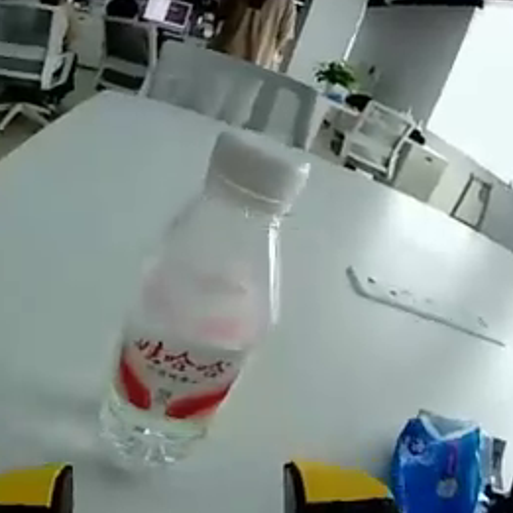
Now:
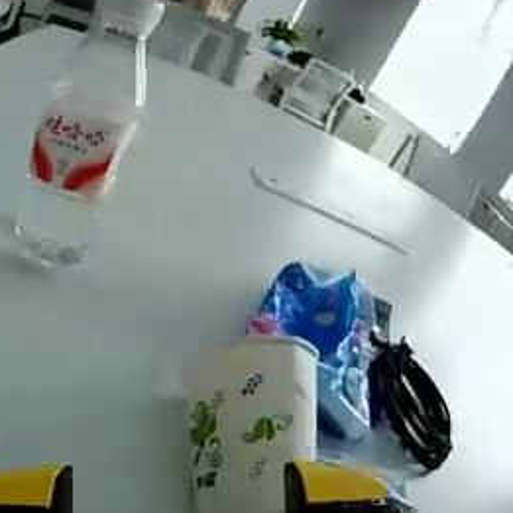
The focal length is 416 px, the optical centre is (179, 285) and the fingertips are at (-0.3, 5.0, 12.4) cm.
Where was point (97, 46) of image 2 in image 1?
[203, 208]
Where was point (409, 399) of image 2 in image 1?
out of view
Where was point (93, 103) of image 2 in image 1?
[207, 321]
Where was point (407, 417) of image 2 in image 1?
out of view
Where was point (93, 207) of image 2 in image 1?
[203, 426]
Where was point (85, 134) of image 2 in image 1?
[197, 365]
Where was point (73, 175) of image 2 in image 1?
[180, 405]
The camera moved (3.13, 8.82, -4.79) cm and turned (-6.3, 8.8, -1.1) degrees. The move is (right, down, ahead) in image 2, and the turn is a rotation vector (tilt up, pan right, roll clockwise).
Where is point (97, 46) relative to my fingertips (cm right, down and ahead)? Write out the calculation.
In image 1: (203, 208)
Lens distortion: too large to triangulate
Depth ≈ 18.3 cm
Right of the camera ≈ -4.2 cm
Down from the camera ≈ -12.2 cm
Offset = (right, down, depth) − fingertips = (-4.2, -12.2, 18.3) − (-0.3, 5.0, 12.4) = (-3.9, -17.2, 5.9) cm
Would the fingertips close on that exact spot? no
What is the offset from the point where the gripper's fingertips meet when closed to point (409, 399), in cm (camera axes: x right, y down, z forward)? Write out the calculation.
In image 1: out of view, so can't triangulate
Depth ≈ 27.5 cm
Right of the camera ≈ 17.6 cm
Down from the camera ≈ 8.7 cm
Offset = (right, down, depth) − fingertips = (17.6, 8.7, 27.5) − (-0.3, 5.0, 12.4) = (17.9, 3.7, 15.1) cm
Would the fingertips close on that exact spot? no
